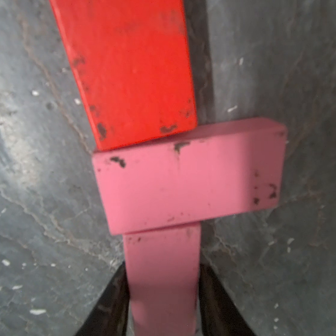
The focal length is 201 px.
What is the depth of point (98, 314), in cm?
6.5
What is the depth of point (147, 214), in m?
0.065
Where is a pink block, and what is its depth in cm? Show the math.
Location: (163, 288)
Edges: (127, 279), (198, 279)
Size in the image = 198 − 127 = 71 px
Real size ≈ 2.7 cm
Distance from the camera = focal length × real size ÷ size in the image = 201 × 2.7 ÷ 71 = 7.6 cm
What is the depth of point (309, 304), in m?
0.125
